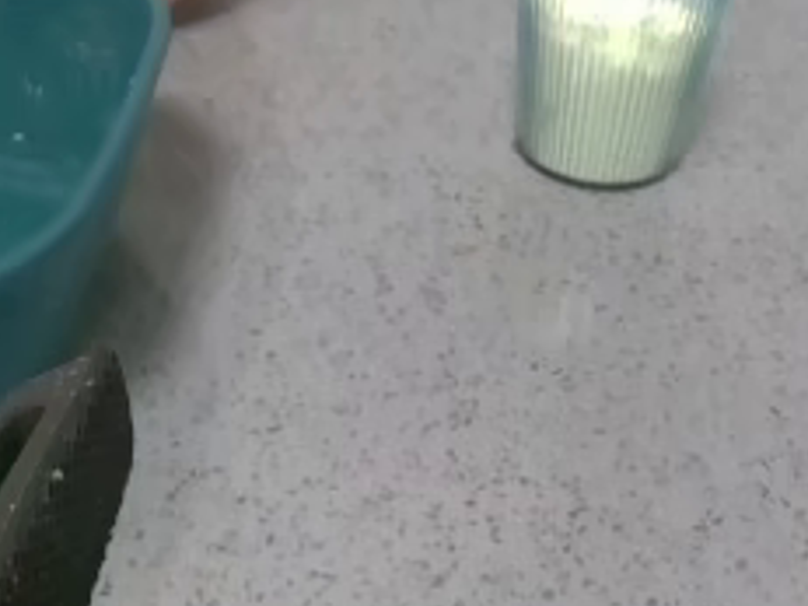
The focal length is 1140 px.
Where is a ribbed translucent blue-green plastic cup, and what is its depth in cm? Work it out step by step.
Location: (606, 12)
Endpoints: (523, 8), (722, 13)
Size in pixels = sqrt((722 - 523)^2 + (13 - 8)^2) = 199 px
True size: about 7.1 cm
Depth = focal length * true size / size in pixels = 1140 * 7.1 / 199 = 40.7 cm
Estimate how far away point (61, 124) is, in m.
0.430
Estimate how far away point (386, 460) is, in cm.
35.1
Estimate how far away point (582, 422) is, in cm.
36.6
